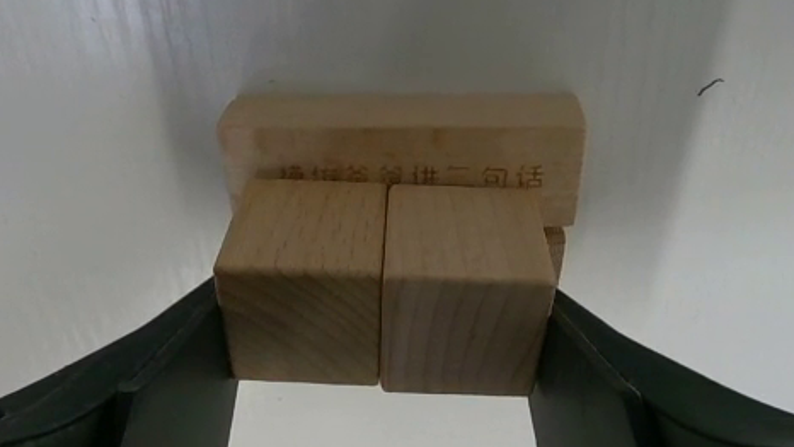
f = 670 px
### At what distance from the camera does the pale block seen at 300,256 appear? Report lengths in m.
Its depth is about 0.120 meters.

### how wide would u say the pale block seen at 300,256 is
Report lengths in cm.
roughly 2.9 centimeters

